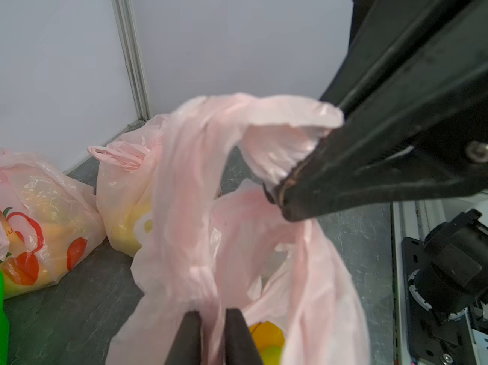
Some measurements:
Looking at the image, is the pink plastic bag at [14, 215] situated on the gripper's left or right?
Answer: left
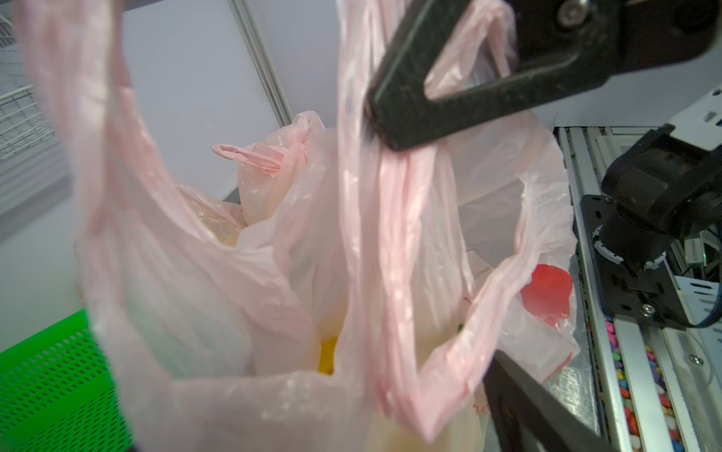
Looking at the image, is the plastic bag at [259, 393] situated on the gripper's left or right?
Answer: left
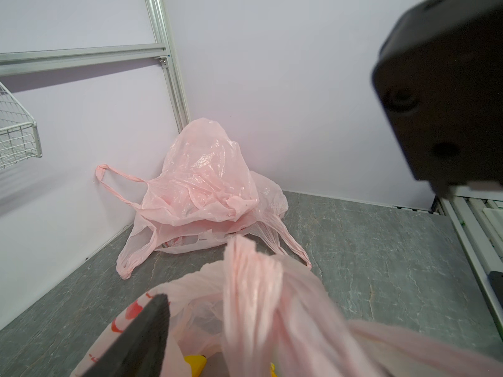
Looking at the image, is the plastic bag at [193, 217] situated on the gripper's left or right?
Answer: left
